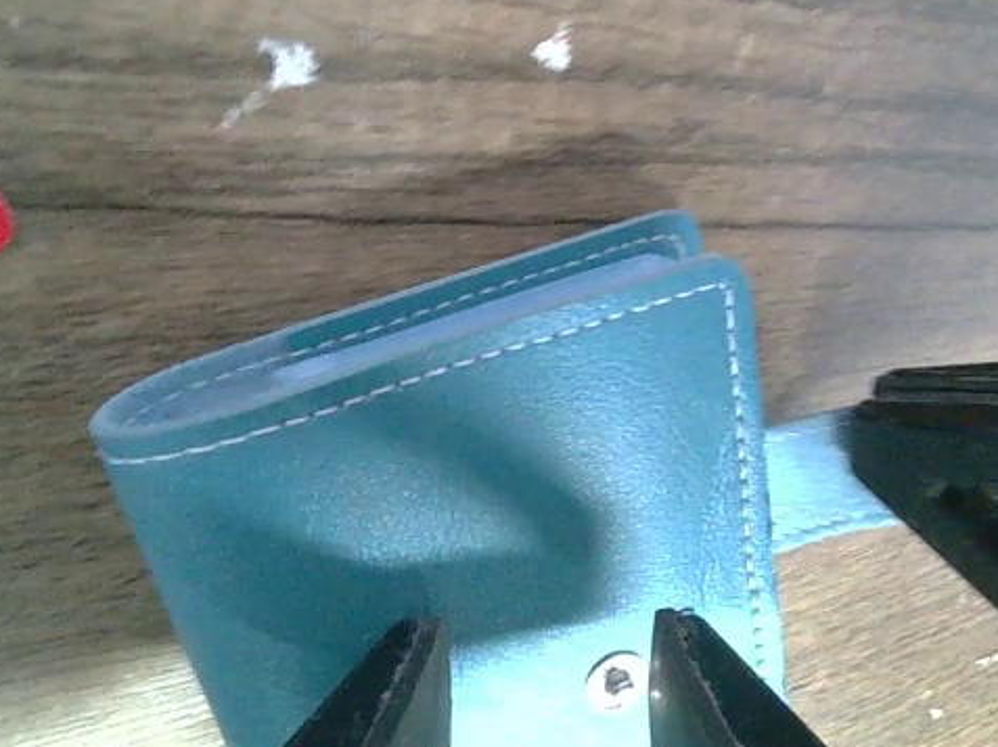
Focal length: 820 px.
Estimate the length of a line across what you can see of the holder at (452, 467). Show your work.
True size ≈ 7.2 cm
Edge pixels: (199, 680), (768, 500)
Size in pixels = √((768 - 199)² + (680 - 500)²) = 597 px
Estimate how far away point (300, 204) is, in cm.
9.3
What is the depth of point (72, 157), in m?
0.081
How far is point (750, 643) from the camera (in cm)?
11.5
